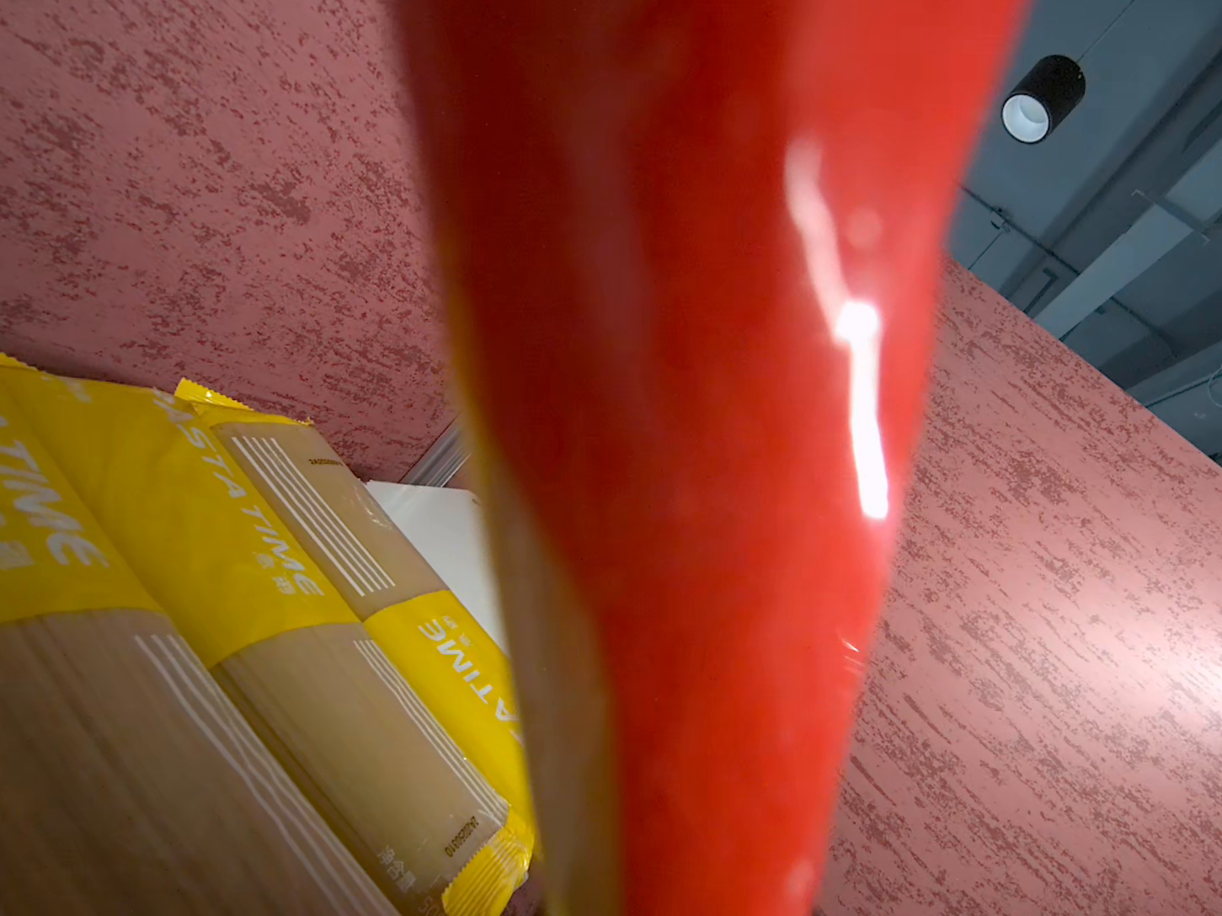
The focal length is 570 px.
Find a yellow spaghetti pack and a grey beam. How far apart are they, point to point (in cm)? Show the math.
Yellow spaghetti pack: pixel (413, 809), depth ~ 20.2 cm
Grey beam: pixel (1205, 189), depth ~ 185.6 cm
Offset in the image plane ~ 207.9 cm
Depth offset = 185.6 - 20.2 = 165.4 cm
Straight-line distance = sqrt(offset in the image plane**2 + depth offset**2) = sqrt(207.9**2 + 165.4**2) = 265.7 cm
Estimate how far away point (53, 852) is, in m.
0.120
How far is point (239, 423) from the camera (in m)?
0.310
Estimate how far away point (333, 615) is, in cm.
24.7
